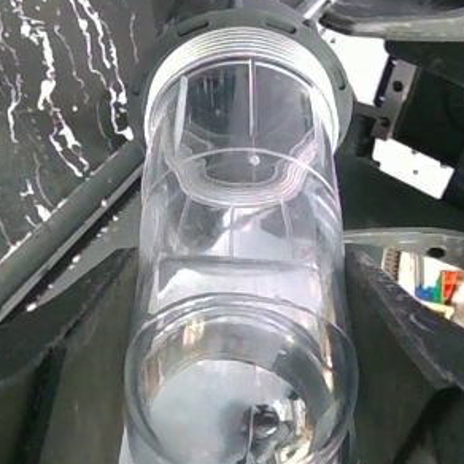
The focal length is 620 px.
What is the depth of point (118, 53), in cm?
47.8
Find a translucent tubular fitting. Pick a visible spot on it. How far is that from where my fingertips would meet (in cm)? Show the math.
Where the fingertips would meet: pixel (237, 256), depth ≈ 14.9 cm
Translucent tubular fitting: pixel (240, 359), depth ≈ 11.2 cm
Ahead = object depth - fingertip depth = 11.2 - 14.9 = -3.7 cm
Right of the fingertips ≈ 0.1 cm
Down from the fingertips ≈ 1.4 cm
Straight-line distance = sqrt(ahead^2 + right^2 + down^2) = sqrt((-3.7)^2 + 0.1^2 + 1.4^2) = 4.0 cm
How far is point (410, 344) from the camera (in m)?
0.086
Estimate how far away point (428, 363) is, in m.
0.079
